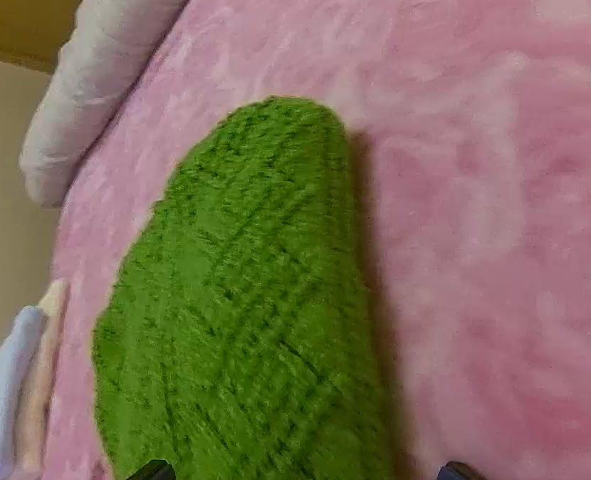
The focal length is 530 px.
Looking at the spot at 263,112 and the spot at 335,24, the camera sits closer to the spot at 263,112.
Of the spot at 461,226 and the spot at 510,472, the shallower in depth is the spot at 510,472.
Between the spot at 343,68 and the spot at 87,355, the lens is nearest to the spot at 343,68.
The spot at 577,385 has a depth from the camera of 11.7 centimeters.
